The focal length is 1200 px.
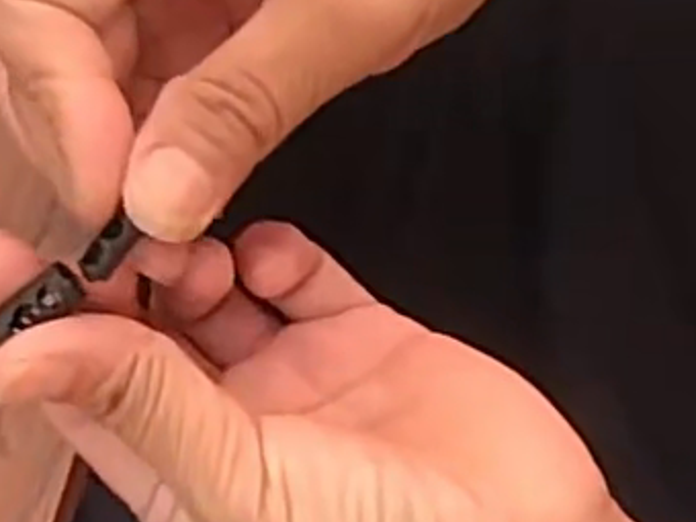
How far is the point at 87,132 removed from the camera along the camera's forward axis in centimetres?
21.8

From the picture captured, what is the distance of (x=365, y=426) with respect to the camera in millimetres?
262

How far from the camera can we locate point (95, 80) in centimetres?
22.0

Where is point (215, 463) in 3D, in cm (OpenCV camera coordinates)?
(-2.4, 3.8, 22.1)

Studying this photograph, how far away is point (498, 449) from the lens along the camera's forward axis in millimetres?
238

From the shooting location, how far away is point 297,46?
0.221m

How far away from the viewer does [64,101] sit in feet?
0.713

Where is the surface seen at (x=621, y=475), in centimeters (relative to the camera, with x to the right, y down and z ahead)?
(8.2, 6.5, 35.9)

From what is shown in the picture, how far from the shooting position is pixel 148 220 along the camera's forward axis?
21.8 centimetres

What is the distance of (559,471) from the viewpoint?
0.779 ft

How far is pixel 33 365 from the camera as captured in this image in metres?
0.216

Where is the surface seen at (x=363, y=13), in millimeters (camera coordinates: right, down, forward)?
(3, -46, 223)
